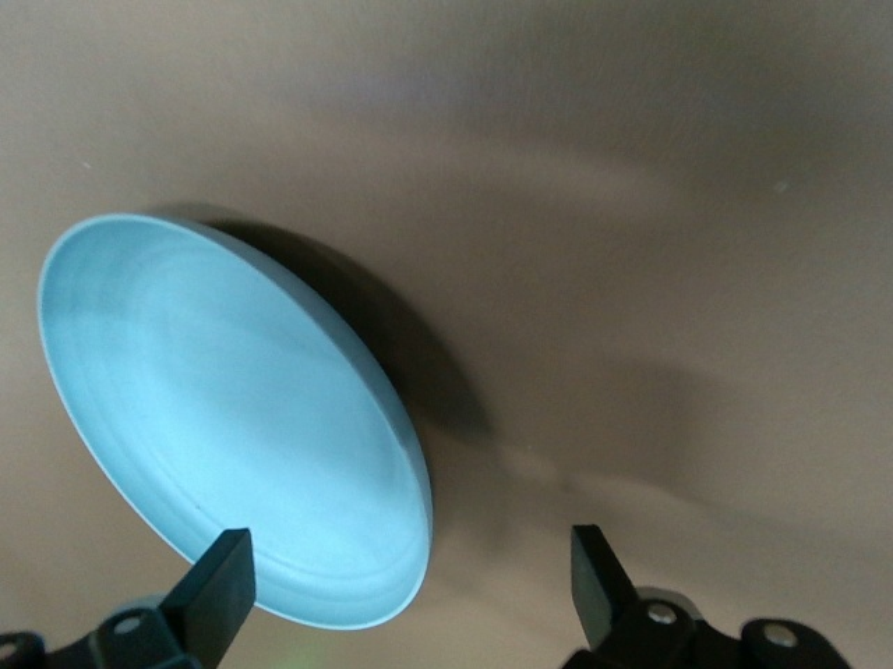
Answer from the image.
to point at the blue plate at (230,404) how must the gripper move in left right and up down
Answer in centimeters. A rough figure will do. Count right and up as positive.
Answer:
[-9, 2]
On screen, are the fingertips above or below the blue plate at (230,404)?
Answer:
below
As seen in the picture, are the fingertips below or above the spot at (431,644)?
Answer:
above
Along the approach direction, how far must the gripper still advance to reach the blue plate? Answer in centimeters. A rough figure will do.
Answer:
8
